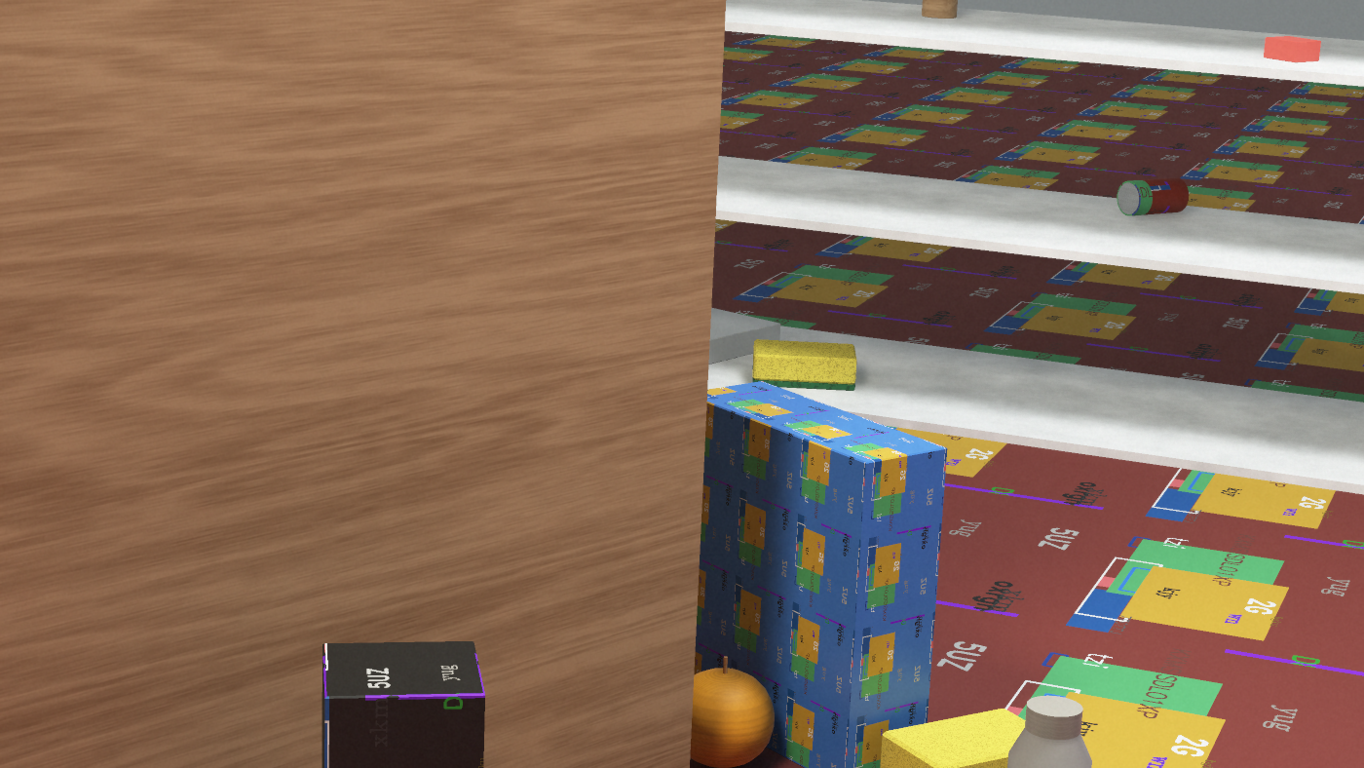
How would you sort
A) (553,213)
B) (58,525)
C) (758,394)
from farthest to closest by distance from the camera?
1. (758,394)
2. (553,213)
3. (58,525)

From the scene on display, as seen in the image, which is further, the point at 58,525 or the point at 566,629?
the point at 566,629

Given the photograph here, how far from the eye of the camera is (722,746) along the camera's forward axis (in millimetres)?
1412

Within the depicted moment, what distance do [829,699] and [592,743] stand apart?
16.8 cm

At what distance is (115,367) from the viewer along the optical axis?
104.2cm

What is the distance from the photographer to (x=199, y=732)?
3.664 ft

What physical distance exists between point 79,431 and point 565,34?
0.320 m

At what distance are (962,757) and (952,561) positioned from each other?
463mm

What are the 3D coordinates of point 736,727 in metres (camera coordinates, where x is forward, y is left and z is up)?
(1.410, -0.032, -0.200)

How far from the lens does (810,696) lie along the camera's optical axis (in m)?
1.430

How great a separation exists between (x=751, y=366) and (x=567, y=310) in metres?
1.127

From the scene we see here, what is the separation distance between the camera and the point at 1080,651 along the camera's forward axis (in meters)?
1.656

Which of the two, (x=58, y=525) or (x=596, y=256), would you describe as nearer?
(x=58, y=525)

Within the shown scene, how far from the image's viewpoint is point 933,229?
2167 mm

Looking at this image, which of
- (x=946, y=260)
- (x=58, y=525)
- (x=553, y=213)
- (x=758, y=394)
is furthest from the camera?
(x=946, y=260)

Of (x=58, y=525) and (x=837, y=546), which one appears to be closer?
(x=58, y=525)

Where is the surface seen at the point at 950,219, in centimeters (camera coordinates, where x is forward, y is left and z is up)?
(221.7, -24.6, 15.0)

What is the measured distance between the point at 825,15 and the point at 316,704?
4.086ft

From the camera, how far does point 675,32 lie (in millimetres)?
1249

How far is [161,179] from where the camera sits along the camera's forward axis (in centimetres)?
103.9

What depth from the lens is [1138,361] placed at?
2481 mm

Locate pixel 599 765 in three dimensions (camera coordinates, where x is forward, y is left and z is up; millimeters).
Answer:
(1325, 45, -209)

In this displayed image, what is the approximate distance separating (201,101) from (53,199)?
0.082m
